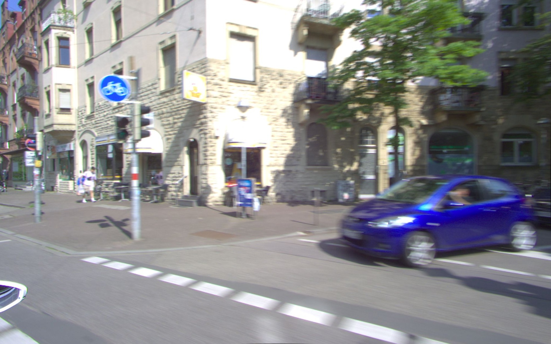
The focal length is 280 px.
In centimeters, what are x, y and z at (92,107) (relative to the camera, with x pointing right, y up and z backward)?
(-1228, 454, -1889)

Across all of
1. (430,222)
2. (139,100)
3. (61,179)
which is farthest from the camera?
(61,179)

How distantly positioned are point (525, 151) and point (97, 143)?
26148 mm

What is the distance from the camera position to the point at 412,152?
1466 centimetres

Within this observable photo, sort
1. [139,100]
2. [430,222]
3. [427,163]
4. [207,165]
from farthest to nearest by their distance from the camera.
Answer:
[427,163] → [207,165] → [139,100] → [430,222]

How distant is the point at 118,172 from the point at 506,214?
1834 cm

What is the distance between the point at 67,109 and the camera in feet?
64.9

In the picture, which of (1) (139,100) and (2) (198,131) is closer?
(1) (139,100)

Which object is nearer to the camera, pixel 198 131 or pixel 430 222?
pixel 430 222

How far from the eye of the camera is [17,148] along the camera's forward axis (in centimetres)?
3014

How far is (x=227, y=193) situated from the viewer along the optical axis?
11827mm

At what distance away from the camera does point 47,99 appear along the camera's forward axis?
20.4 metres

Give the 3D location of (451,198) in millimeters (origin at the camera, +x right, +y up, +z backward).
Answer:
(3431, -394, -5502)

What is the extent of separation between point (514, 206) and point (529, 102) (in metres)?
10.9

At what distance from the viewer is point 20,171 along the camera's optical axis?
2917 cm

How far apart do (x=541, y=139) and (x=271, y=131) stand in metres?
14.6

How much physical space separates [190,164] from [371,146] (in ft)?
29.3

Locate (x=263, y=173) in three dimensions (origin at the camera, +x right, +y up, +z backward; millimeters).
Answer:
(-578, 168, -12583)

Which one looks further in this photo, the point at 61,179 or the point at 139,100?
the point at 61,179

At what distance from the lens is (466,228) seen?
15.6 ft

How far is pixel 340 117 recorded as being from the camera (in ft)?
36.8

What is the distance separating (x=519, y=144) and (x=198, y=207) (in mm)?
19147

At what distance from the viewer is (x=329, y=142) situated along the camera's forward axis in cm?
1365
